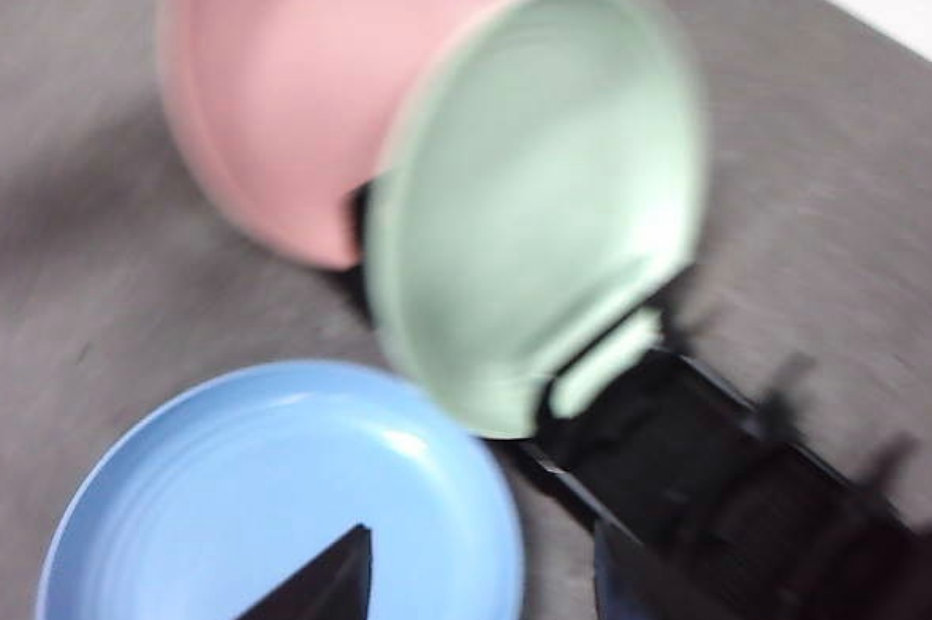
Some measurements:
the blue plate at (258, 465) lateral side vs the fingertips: Left.
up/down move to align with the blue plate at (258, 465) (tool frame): 9.2 cm down.
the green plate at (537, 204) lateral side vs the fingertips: Right.
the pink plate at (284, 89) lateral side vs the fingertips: Left.
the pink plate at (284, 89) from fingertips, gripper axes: 9.5 cm left / 7.6 cm up / 26.9 cm forward.
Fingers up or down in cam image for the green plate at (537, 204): Up.
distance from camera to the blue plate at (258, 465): 34.3 cm.
